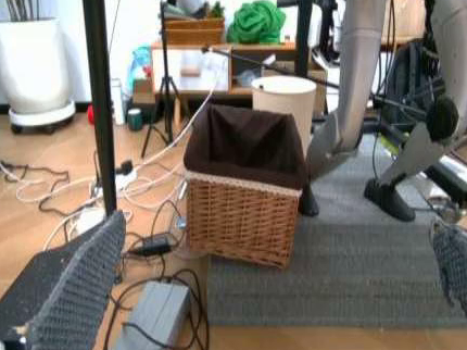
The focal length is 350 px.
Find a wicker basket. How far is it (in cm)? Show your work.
Location: (238, 219)
Endpoints: (187, 211), (293, 228)
Size in pixels = sqrt((293 - 187)^2 + (228 - 211)^2) = 107 px
True size ≈ 28.6 cm
Distance = focal length * true size / size in pixels = 350 * 28.6 / 107 = 93.6 cm
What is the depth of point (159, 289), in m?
1.02
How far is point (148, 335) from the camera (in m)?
0.89
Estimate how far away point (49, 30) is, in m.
2.07
